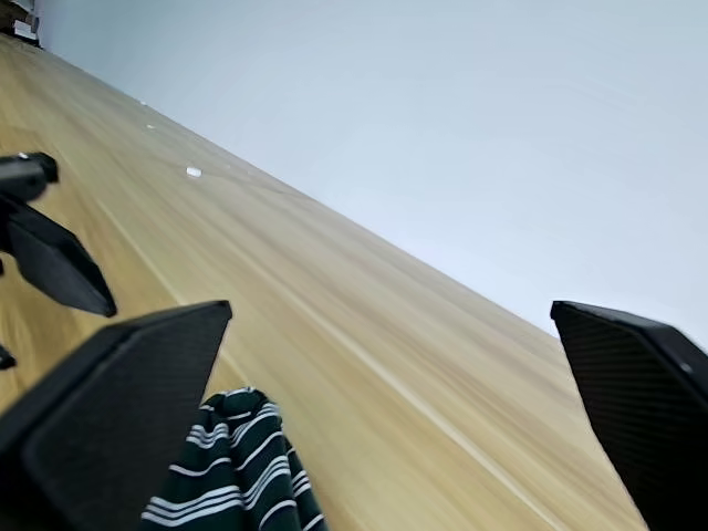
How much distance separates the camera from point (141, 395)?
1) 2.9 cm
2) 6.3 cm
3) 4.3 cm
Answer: 2
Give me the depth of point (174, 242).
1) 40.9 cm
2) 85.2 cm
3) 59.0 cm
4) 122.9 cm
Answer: 1
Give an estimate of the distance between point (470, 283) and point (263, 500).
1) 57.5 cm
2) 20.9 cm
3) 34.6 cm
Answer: 1
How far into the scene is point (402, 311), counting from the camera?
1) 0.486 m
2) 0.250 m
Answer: 1
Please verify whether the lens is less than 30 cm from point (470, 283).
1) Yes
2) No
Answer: 2
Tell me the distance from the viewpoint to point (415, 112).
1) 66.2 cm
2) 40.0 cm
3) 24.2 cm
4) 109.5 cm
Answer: 1
